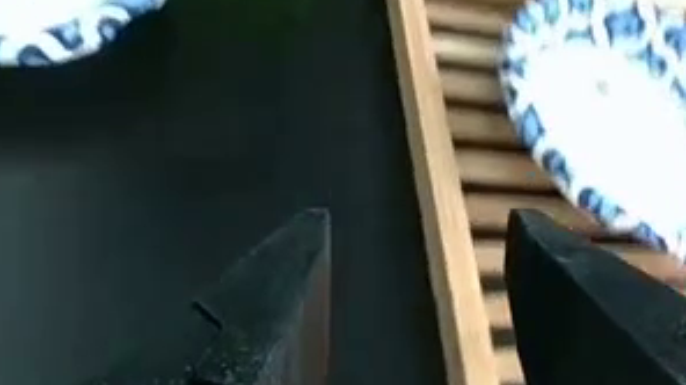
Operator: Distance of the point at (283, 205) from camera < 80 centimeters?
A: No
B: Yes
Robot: B
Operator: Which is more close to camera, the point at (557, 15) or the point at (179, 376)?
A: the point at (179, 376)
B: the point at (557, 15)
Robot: A
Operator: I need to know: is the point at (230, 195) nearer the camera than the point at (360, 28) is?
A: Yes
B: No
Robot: A
